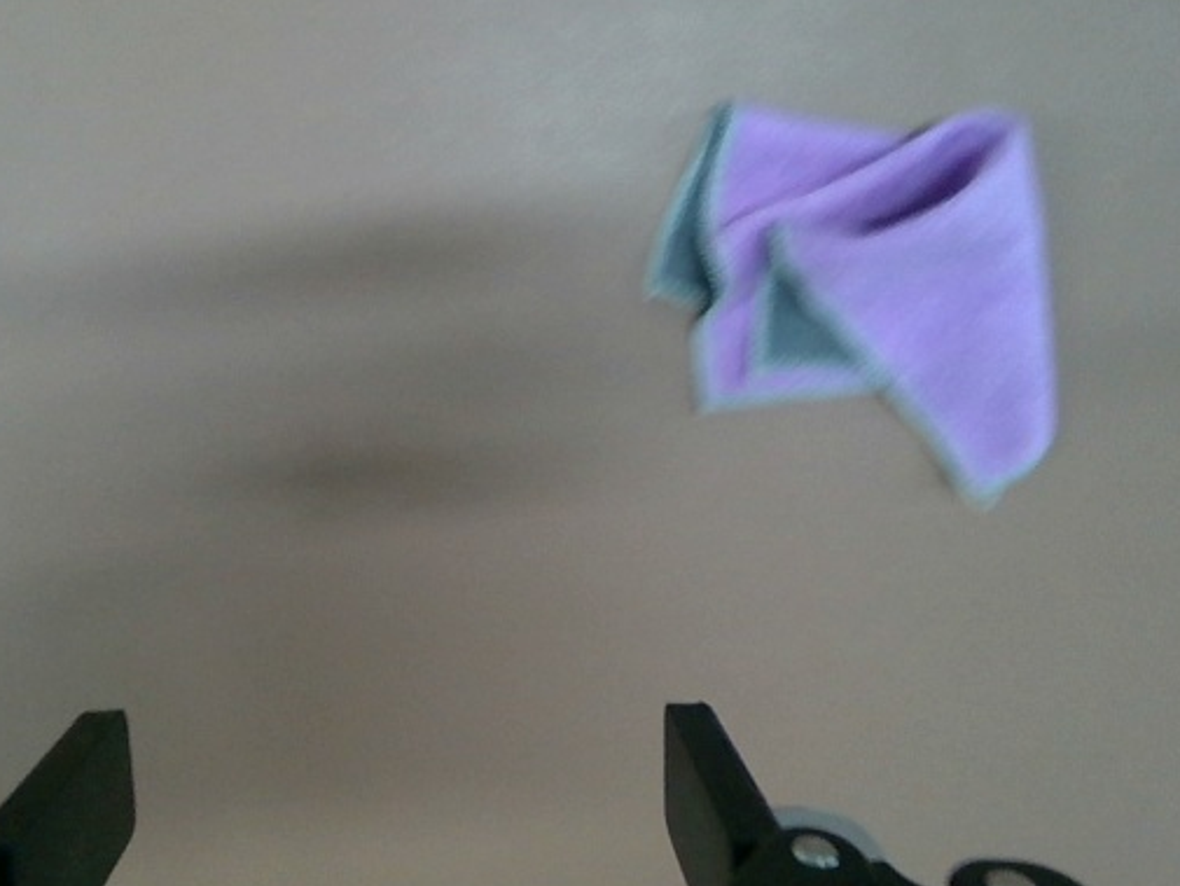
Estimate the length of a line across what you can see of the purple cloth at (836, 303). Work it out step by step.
Physical span: about 15.5 cm
Opposite edges: (675, 300), (1047, 307)
Span in the image = sqrt((1047 - 675)^2 + (307 - 300)^2) = 372 px
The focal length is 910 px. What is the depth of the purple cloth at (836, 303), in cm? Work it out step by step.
Depth = focal length * physical span / span in the image = 910 * 15.5 / 372 = 37.9 cm
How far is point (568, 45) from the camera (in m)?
0.372
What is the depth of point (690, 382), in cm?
40.2
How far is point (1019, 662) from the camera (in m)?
0.425
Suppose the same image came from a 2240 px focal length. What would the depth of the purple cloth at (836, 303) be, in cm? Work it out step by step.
Depth = focal length * physical span / span in the image = 2240 * 15.5 / 372 = 93.3 cm
